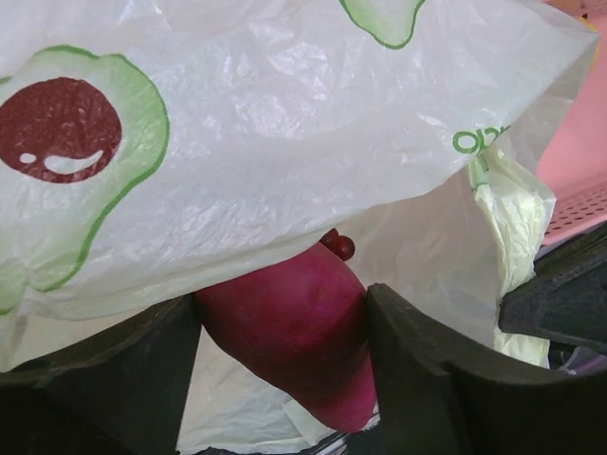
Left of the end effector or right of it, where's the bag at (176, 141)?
left
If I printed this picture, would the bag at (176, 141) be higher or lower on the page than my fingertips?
higher
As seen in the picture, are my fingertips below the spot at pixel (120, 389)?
no
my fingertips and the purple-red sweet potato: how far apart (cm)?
3.2
